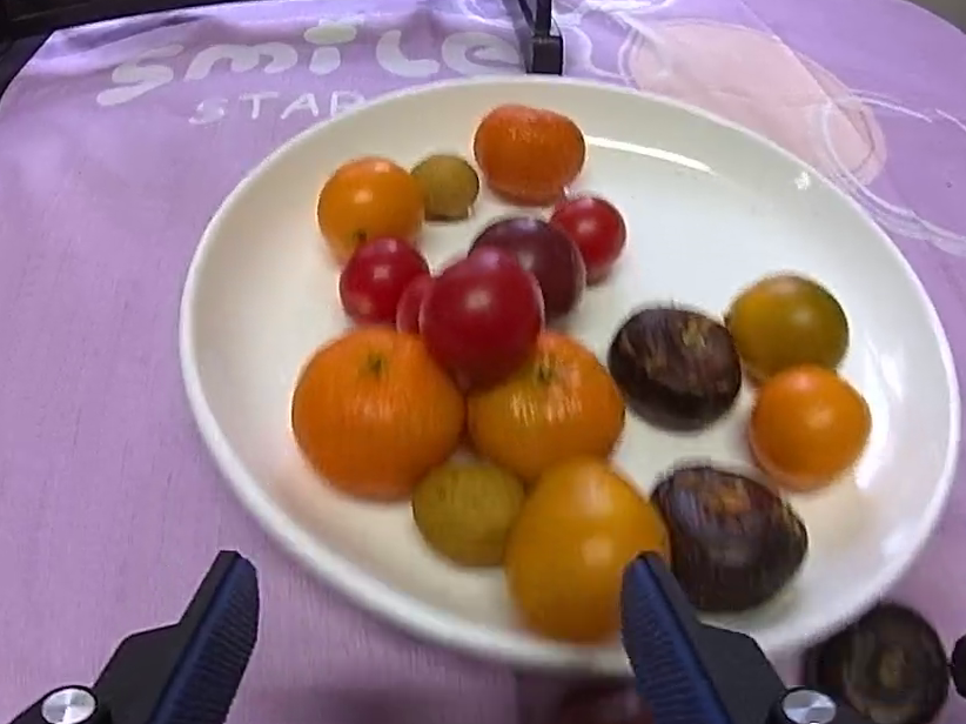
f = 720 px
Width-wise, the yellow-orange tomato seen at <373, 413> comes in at four centimetres.
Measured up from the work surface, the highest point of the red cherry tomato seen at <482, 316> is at six centimetres.
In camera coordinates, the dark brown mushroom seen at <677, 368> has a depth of twenty centimetres.
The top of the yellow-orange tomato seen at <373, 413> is four centimetres above the work surface.
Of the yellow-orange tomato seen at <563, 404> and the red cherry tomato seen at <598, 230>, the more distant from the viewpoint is the red cherry tomato.
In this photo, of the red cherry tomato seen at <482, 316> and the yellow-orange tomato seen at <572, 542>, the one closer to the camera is the yellow-orange tomato.
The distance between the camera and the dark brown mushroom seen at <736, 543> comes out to sixteen centimetres.
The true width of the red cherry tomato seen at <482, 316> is three centimetres.
